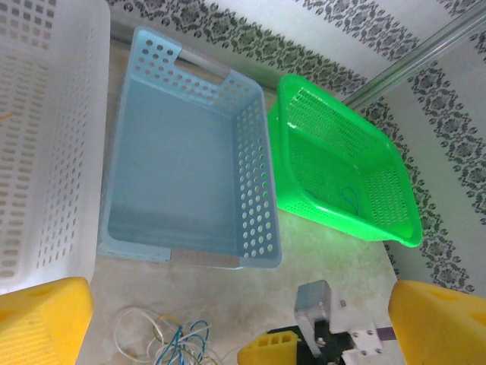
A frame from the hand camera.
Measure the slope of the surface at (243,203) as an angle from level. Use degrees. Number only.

87

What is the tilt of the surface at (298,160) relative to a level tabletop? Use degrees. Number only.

1

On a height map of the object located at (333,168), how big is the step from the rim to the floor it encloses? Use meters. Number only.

0.096

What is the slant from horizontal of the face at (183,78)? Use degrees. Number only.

84

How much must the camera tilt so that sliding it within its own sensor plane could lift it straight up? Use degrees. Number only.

45

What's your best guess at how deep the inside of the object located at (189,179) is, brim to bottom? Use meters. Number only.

0.082

